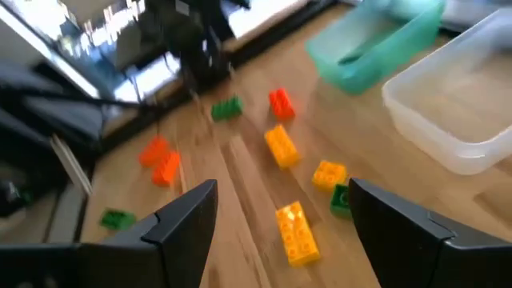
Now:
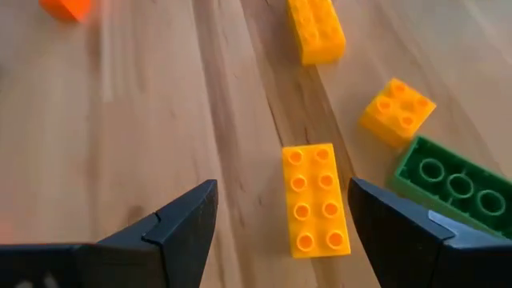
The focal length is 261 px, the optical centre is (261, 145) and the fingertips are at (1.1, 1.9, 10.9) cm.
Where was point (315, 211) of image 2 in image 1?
[294, 236]
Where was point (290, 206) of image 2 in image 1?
[283, 238]
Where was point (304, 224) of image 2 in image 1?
[290, 244]
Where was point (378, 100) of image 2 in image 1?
[315, 173]
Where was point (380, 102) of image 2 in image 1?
[316, 174]
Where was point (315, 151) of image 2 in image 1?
[290, 207]
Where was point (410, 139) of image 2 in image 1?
[334, 187]
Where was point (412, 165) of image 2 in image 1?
[336, 198]
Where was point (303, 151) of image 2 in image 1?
[284, 209]
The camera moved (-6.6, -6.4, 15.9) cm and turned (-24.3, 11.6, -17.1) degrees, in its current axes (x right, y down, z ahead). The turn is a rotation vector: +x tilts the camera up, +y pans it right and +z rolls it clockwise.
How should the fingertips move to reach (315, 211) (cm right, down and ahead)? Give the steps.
Match in image 1: (294, 236)
Lens distortion: small
With the camera's turn undone = (294, 236) rotated by (24.3, -11.6, 17.1) degrees = (230, 121)
Disparity in y = 121 − 211 = -90 px
Pixels from centre = 121 − 145 = -24 px
Depth = (focal length × move down − pixels from centre × move ahead) ÷ disparity = (261 × (-6.4) − (-24) × 15.9) ÷ (-90) = (-1670.4 − (-381.6)) ÷ (-90) = -1288.8 ÷ (-90) = 14.3 cm
Right of the camera = (x − centre x) × depth ÷ focal length = (315 − 261) × 14.3 ÷ 261 = 3.0 cm
Down from the camera = (y − centre y) × depth ÷ focal length = (211 − 145) × 14.3 ÷ 261 = 3.6 cm
From the fingertips = (right, down, depth) − fingertips = (3.0, 3.6, 14.3) − (1.1, 1.9, 10.9) = (1.9, 1.7, 3.4) cm
Between the fingers? no
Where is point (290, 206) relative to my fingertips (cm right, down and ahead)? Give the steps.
Match in image 1: (283, 238)
Lens distortion: small
With the camera's turn undone = (283, 238) rotated by (24.3, -11.6, 17.1) degrees = (219, 120)
Disparity in y = 120 − 206 = -86 px
Pixels from centre = 120 − 145 = -25 px
Depth = (focal length × move down − pixels from centre × move ahead) ÷ disparity = (261 × (-6.4) − (-25) × 15.9) ÷ (-86) = (-1670.4 − (-397.5)) ÷ (-86) = -1272.9 ÷ (-86) = 14.8 cm
Right of the camera = (x − centre x) × depth ÷ focal length = (290 − 261) × 14.8 ÷ 261 = 1.6 cm
Down from the camera = (y − centre y) × depth ÷ focal length = (206 − 145) × 14.8 ÷ 261 = 3.5 cm
From the fingertips = (right, down, depth) − fingertips = (1.6, 3.5, 14.8) − (1.1, 1.9, 10.9) = (0.5, 1.6, 3.9) cm
Between the fingers? no
